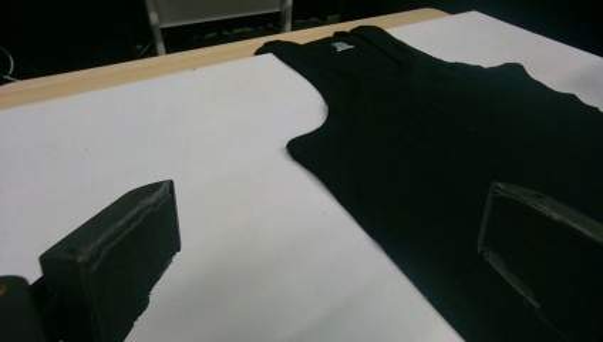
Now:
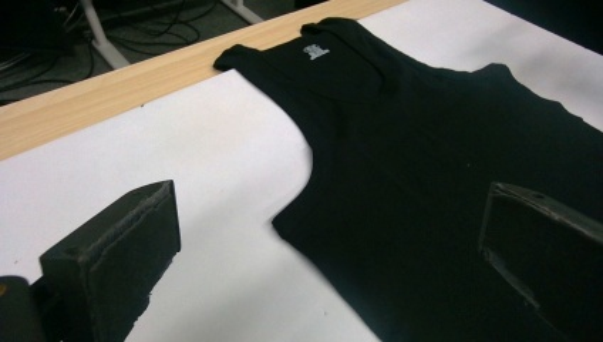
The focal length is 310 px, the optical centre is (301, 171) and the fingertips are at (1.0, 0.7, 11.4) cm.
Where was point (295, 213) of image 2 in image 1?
[306, 142]
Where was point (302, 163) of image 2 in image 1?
[318, 113]
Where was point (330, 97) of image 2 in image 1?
[350, 75]
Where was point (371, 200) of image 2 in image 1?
[376, 142]
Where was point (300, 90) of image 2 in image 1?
[325, 68]
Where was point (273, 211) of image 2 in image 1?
[288, 139]
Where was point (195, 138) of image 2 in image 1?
[232, 92]
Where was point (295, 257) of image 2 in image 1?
[302, 172]
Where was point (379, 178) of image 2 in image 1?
[385, 129]
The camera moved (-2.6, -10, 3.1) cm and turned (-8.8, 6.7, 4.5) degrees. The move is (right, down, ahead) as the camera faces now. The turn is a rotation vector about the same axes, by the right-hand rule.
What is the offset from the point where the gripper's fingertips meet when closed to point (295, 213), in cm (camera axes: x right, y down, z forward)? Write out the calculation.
Same point in image 1: (306, 142)
Lens distortion: small
Without the rotation = (306, 142) rotated by (8.8, -6.7, -4.5) degrees = (265, 94)
Shift in y = 94 - 213 = -119 px
Pixels from centre = 94 - 171 = -77 px
Depth = (focal length * move down - pixels from centre * move ahead) / shift = (310 * (-10) - (-77) * 3.1) / (-119) = (-3100 - (-238.7)) / (-119) = -2861.3 / (-119) = 24.0 cm
Right of the camera = (x - centre x) * depth / focal length = (295 - 301) * 24.0 / 310 = -0.5 cm
Down from the camera = (y - centre y) * depth / focal length = (213 - 171) * 24.0 / 310 = 3.3 cm
Offset = (right, down, depth) - fingertips = (-0.5, 3.3, 24.0) - (1.0, 0.7, 11.4) = (-1.5, 2.6, 12.6) cm
Between the fingers? no
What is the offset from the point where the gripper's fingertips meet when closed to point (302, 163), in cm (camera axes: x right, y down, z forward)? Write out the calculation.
Same point in image 1: (318, 113)
Lens distortion: small
Without the rotation = (318, 113) rotated by (8.8, -6.7, -4.5) degrees = (275, 62)
Shift in y = 62 - 163 = -101 px
Pixels from centre = 62 - 171 = -109 px
Depth = (focal length * move down - pixels from centre * move ahead) / shift = (310 * (-10) - (-109) * 3.1) / (-101) = (-3100 - (-337.9)) / (-101) = -2762.1 / (-101) = 27.3 cm
Right of the camera = (x - centre x) * depth / focal length = (302 - 301) * 27.3 / 310 = 0.1 cm
Down from the camera = (y - centre y) * depth / focal length = (163 - 171) * 27.3 / 310 = -0.7 cm
Offset = (right, down, depth) - fingertips = (0.1, -0.7, 27.3) - (1.0, 0.7, 11.4) = (-0.9, -1.4, 15.9) cm
Between the fingers? no
